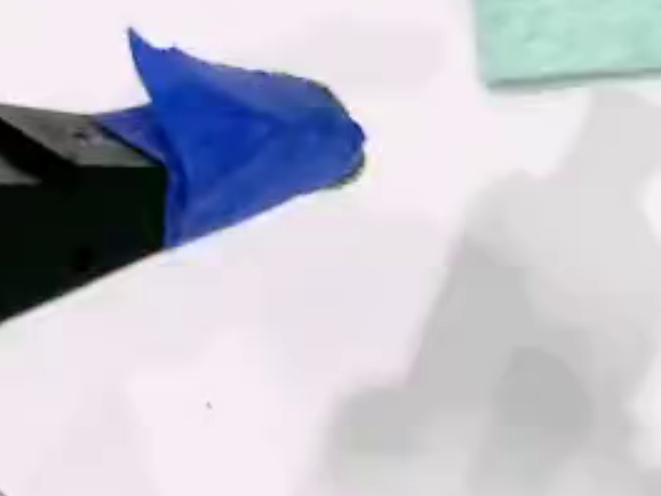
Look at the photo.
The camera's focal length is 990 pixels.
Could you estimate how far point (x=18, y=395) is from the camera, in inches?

That's 10.0 in.

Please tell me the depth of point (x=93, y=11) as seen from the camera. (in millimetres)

The camera is 231 mm from point (x=93, y=11).

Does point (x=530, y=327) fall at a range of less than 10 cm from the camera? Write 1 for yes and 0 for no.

0

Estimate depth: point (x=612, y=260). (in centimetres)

Its depth is about 15.3 cm.

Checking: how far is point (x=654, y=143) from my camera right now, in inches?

I'd say 5.8 in.

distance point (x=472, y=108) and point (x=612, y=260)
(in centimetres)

Looks like 3.6 cm.

